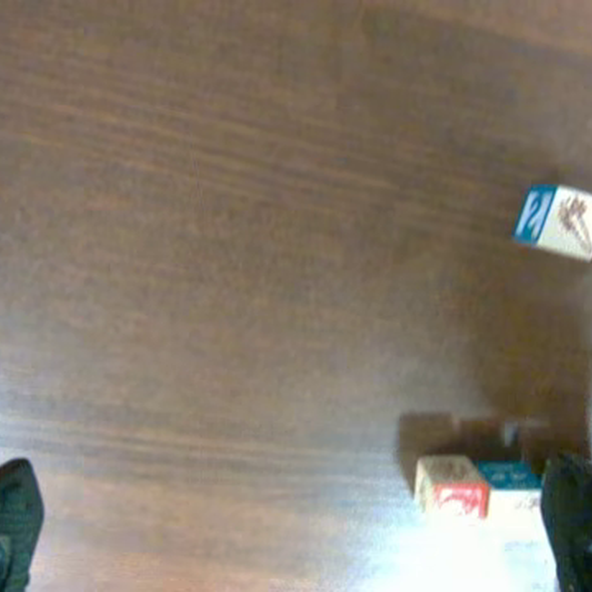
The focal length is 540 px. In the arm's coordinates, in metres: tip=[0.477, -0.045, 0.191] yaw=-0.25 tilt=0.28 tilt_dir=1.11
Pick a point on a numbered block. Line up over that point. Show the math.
Numbered block: at (563, 221)
Spot straight below the gripper: (270, 294)
Gap right in the image ≈ 0.142 m
Gap up in the image ≈ 0.042 m
Image right, in the arm's axes = (cos(yaw), sin(yaw)) = (cos(-0.25), sin(-0.25)) = (0.969, -0.247)
Image up, in the arm's axes = (-sin(yaw), cos(yaw)) = (0.247, 0.969)
Move = gap right · image right + gap up · image up = 0.142 · (0.969, -0.247) + 0.042 · (0.247, 0.969) = (0.148, 0.006) m
Target = tip + move = (0.477, -0.045) + (0.148, 0.006) = (0.625, -0.039) m
Distance to move = √(0.148² + 0.006²) = 0.148 m
Lined up before the move (within 0.02 m)? 0.148 ≥ 0.02, so no
